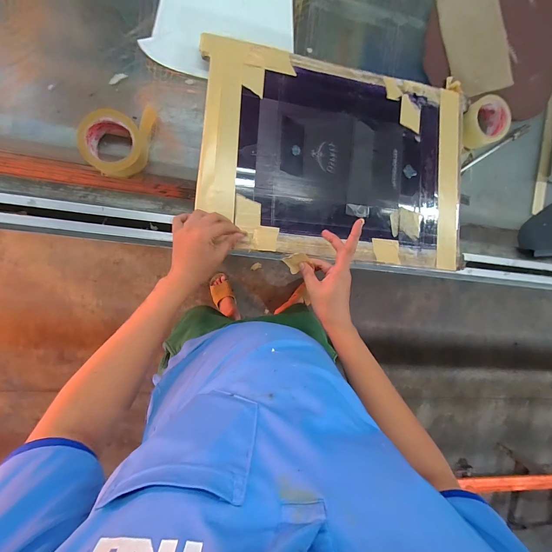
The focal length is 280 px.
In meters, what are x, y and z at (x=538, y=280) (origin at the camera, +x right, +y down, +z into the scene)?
(0.656, 0.012, 0.704)

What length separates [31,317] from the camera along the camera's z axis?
1183 millimetres

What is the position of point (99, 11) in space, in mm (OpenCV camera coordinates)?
(-318, -477, 510)

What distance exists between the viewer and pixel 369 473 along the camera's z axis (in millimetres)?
219

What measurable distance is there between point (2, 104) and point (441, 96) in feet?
2.79

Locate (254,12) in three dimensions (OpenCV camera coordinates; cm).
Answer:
(-4.2, -52.1, 55.8)

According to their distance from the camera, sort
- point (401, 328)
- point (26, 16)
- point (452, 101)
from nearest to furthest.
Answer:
1. point (26, 16)
2. point (452, 101)
3. point (401, 328)

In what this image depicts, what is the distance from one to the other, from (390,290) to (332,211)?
1.14 meters

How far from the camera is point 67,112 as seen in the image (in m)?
0.52

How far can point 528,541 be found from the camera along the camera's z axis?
1.47 meters

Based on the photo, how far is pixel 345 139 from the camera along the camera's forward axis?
0.56 metres

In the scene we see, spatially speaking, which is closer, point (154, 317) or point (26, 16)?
point (154, 317)

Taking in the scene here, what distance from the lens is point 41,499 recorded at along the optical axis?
22.5 cm

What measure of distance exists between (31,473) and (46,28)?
0.69m

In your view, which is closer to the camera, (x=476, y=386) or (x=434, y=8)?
(x=434, y=8)

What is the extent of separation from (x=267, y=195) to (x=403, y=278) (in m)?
1.21

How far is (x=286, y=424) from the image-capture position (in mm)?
254

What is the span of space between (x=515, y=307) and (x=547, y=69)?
1.39m

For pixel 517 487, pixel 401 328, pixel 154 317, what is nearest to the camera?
pixel 154 317

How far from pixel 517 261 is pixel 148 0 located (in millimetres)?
962

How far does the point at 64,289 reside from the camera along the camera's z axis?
1.22m

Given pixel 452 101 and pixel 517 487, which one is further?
pixel 517 487

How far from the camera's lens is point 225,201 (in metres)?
0.51
